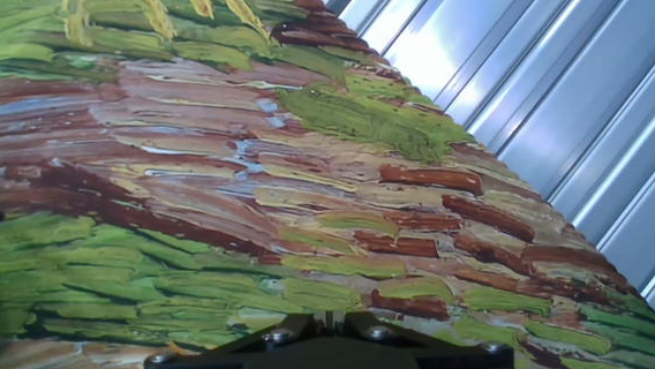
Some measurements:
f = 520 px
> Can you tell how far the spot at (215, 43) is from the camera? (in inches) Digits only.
11.2
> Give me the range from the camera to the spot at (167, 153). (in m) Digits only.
0.288
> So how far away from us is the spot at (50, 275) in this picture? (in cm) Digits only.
28.9
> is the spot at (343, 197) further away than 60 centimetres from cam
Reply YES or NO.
NO
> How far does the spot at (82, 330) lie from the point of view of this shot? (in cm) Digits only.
29.1
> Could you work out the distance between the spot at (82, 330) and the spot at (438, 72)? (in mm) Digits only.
243
